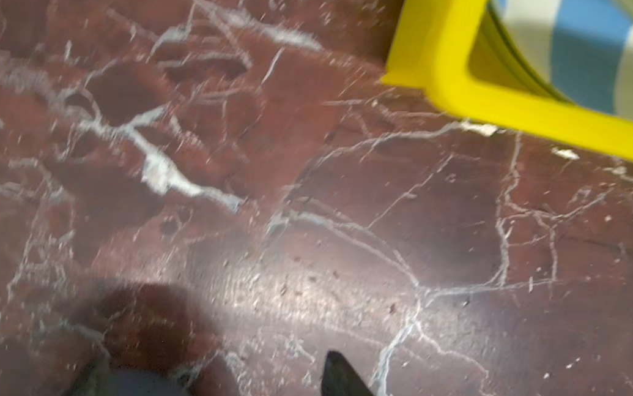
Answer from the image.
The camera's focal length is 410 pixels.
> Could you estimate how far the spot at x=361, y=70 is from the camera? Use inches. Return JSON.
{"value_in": 10.1}
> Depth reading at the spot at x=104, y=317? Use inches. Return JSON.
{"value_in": 10.5}
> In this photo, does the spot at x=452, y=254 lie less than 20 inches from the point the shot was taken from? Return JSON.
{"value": true}
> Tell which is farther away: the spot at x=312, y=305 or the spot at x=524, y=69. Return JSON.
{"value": "spot at x=312, y=305"}
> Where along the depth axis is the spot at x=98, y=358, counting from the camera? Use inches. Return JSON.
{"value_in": 10.8}
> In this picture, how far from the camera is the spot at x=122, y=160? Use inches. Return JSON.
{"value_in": 9.6}
